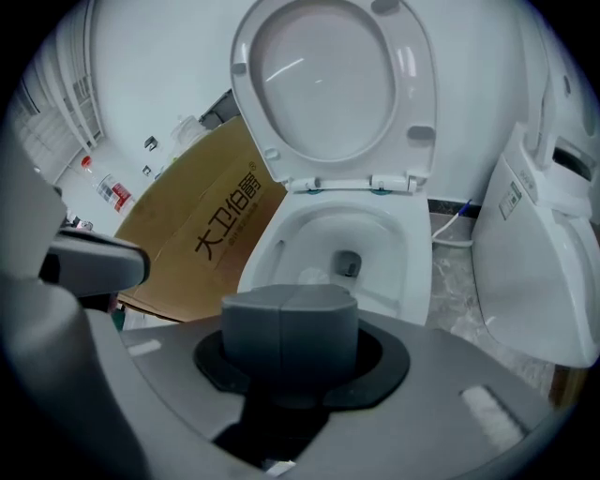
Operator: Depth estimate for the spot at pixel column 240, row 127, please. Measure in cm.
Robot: 40.4
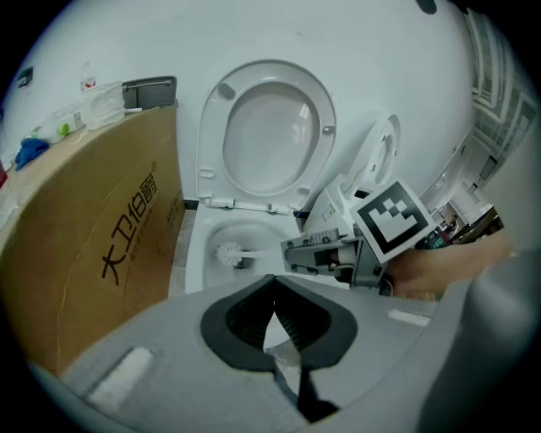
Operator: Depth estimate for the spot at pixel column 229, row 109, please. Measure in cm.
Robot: 21.5
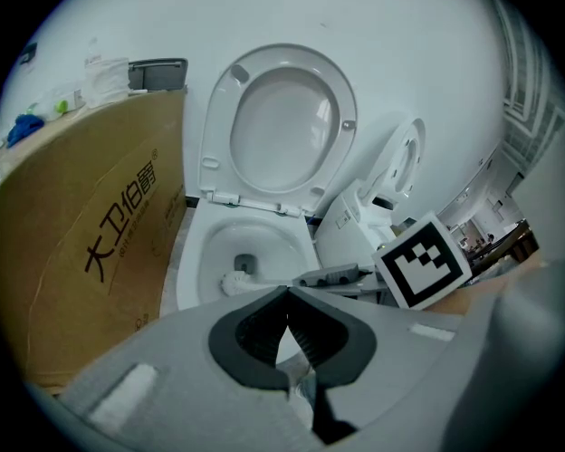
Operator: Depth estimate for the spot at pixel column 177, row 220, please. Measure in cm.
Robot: 60.1
